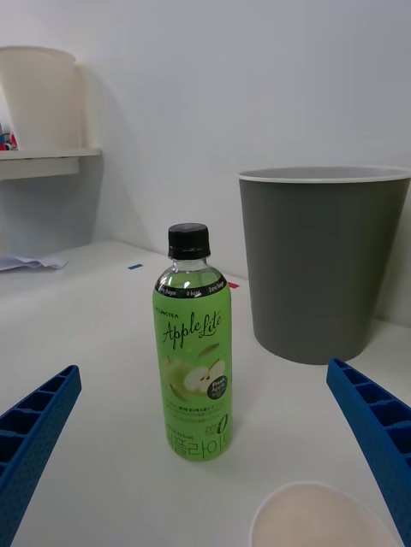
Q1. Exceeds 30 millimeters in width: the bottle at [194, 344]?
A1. Yes.

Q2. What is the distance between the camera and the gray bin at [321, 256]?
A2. Approx. 364 millimeters.

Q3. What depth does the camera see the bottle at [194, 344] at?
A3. Approx. 252 millimeters.

